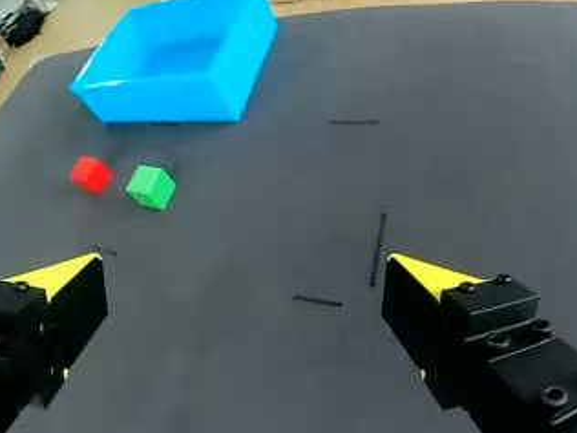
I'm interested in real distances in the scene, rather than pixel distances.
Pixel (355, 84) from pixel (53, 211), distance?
I get 0.381 m.
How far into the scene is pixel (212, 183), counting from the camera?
The depth is 0.362 m.
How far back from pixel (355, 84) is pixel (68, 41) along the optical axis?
It's 2.124 m deeper.
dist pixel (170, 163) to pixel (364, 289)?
Roughly 0.241 m in a straight line.
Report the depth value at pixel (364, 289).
0.271 m or so.
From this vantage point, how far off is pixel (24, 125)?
Pixel (24, 125) sits about 0.554 m away.
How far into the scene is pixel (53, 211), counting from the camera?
Roughly 0.416 m.
